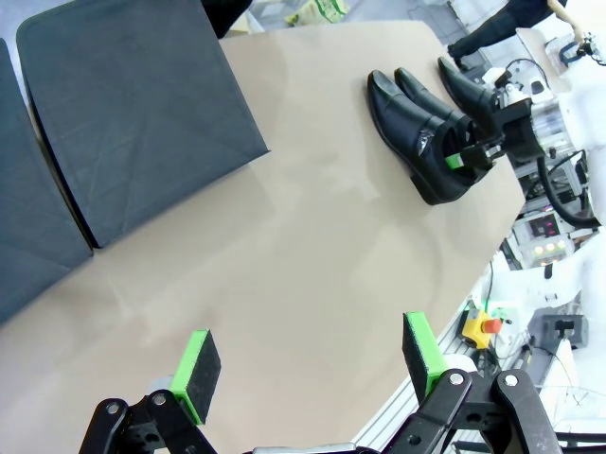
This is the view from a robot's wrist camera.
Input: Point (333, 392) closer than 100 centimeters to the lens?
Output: yes
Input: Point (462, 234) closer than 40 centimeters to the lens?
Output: no
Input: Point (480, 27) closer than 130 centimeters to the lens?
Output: no
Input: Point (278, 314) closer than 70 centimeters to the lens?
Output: yes
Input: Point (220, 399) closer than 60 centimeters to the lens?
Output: yes
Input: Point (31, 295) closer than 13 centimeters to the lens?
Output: no
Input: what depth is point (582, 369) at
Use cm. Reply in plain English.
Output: From the look of it, point (582, 369) is 226.1 centimeters from the camera.
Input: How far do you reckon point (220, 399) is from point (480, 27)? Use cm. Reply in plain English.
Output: Point (220, 399) and point (480, 27) sit about 288.9 centimeters from each other.
